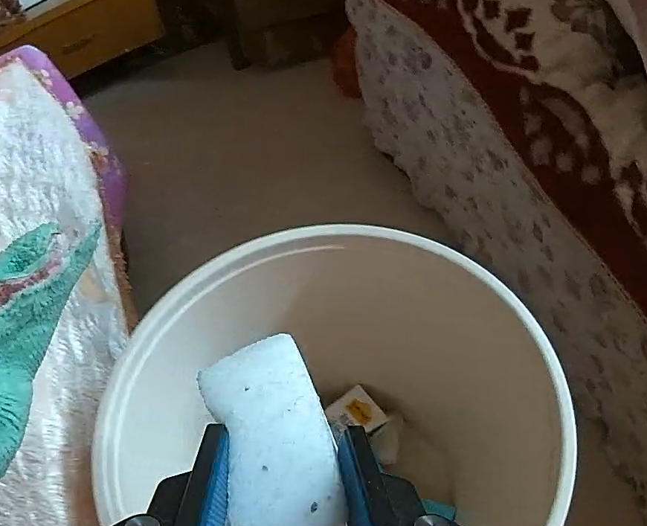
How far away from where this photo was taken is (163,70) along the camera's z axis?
1.45 meters

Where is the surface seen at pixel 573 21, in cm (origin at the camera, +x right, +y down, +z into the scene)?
(24.2, -23.7, 34.9)

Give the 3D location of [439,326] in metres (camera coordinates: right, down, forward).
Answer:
(0.081, 0.043, 0.310)

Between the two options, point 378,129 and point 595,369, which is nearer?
point 595,369

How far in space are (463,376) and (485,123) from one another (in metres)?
0.30

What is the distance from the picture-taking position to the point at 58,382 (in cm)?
28.4

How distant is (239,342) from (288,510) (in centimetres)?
23.9

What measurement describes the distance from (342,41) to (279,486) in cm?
118.0

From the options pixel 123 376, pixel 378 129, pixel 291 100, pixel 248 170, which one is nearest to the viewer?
pixel 123 376

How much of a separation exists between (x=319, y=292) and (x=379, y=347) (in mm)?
84

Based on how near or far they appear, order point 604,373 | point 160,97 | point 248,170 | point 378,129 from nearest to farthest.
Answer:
point 604,373 → point 378,129 → point 248,170 → point 160,97

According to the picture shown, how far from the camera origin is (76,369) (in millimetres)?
317

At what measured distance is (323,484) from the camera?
0.10 m

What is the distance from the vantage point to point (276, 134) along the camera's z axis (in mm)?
1056

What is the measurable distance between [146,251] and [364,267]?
2.179 feet

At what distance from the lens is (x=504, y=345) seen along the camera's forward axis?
25.9cm

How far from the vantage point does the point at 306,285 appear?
1.055 ft

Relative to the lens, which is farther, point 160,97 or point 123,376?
point 160,97

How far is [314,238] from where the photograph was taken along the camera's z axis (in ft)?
0.97

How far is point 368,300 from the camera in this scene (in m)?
0.33

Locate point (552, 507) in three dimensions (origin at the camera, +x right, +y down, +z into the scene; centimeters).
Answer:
(11.4, 11.1, 17.8)

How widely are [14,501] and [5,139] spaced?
0.35 m

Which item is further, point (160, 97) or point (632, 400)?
point (160, 97)
